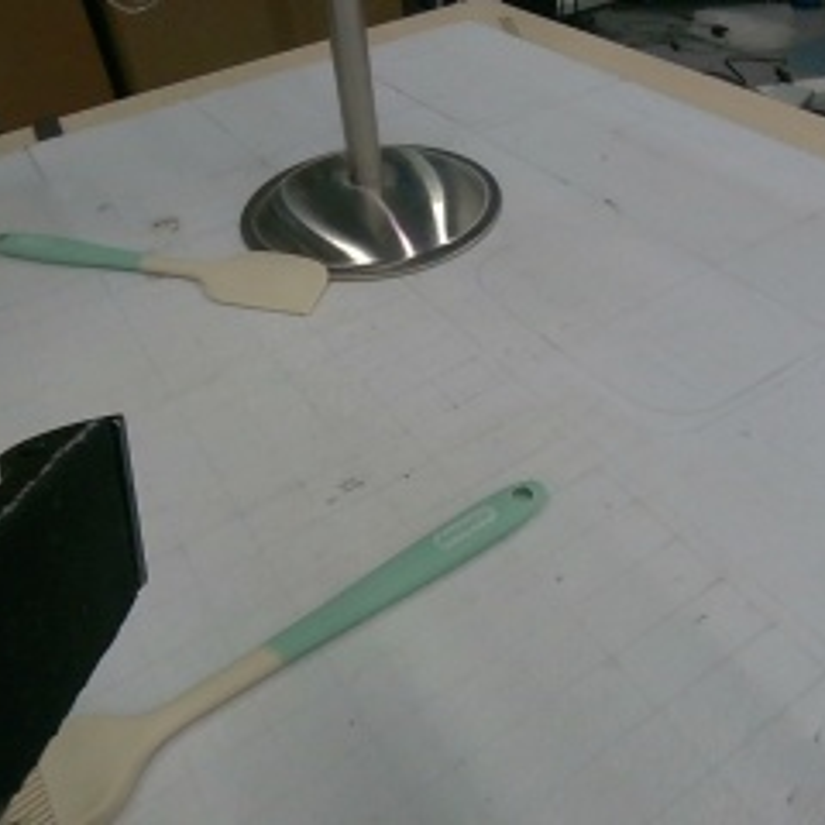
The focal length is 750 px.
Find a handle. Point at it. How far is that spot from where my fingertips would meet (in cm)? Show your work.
Where the fingertips would meet: at (471, 454), depth ≈ 11.2 cm
Handle: at (489, 520), depth ≈ 25.4 cm
Ahead = object depth − fingertip depth = 25.4 − 11.2 = 14.2 cm
Right of the fingertips ≈ 1.7 cm
Down from the fingertips ≈ 3.1 cm
Total distance = √(ahead² + right² + down²) = √(14.2² + 1.7² + 3.1²) = 14.6 cm
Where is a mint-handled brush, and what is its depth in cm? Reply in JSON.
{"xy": [91, 785], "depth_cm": 20.1}
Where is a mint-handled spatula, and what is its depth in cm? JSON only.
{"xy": [273, 283], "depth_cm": 37.6}
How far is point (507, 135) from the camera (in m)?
0.480
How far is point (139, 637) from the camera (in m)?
0.239
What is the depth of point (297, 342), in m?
0.344
